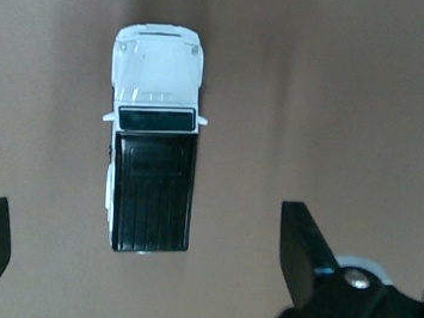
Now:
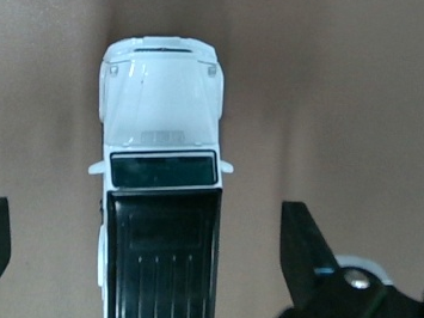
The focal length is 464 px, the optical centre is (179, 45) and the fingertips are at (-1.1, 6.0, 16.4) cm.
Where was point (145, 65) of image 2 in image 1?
[146, 44]
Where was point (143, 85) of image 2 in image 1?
[144, 59]
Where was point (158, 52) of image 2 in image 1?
[156, 35]
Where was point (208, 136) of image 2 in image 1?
[190, 98]
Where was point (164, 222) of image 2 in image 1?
[156, 156]
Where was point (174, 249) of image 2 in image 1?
[162, 175]
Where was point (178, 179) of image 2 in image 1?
[166, 126]
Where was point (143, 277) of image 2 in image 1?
[139, 195]
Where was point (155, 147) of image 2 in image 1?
[151, 104]
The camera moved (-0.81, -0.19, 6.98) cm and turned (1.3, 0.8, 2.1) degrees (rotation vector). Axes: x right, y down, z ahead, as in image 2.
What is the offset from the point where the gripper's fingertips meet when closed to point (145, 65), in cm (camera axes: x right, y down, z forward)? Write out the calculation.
Same point in image 1: (146, 44)
Lens distortion: small
With the camera's turn undone = (146, 44) rotated by (-1.3, -0.8, -2.1) degrees = (140, 56)
Disparity in y = 56 - 65 = -9 px, too small to triangulate
Depth by eye ~ 18.3 cm
Right of the camera = (x - centre x) * depth / focal length = (145 - 179) * 18.3 / 464 = -1.3 cm
Down from the camera = (y - centre y) * depth / focal length = (65 - 45) * 18.3 / 464 = 0.8 cm
From the fingertips = (right, down, depth) - fingertips = (-1.3, 0.8, 18.3) - (-1.1, 6.0, 16.4) = (-0.2, -5.2, 1.9) cm
Is that point where the fingertips would close? no
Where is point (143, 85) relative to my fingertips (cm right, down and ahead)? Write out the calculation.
Same point in image 1: (144, 59)
Lens distortion: small
With the camera's turn undone = (144, 59) rotated by (-1.3, -0.8, -2.1) degrees = (138, 71)
Disparity in y = 71 - 85 = -14 px
Pixels from centre = 71 - 45 = 26 px
Depth = (focal length * move down - pixels from centre * move ahead) / disparity = (464 * (-0.19) - 26 * 6.98) / (-14) = (-88.16 - 181.48) / (-14) = -269.64 / (-14) = 19.3 cm
Right of the camera = (x - centre x) * depth / focal length = (143 - 179) * 19.3 / 464 = -1.5 cm
Down from the camera = (y - centre y) * depth / focal length = (85 - 45) * 19.3 / 464 = 1.7 cm
From the fingertips = (right, down, depth) - fingertips = (-1.5, 1.7, 19.3) - (-1.1, 6.0, 16.4) = (-0.4, -4.3, 2.9) cm
Is that point where the fingertips would close? no
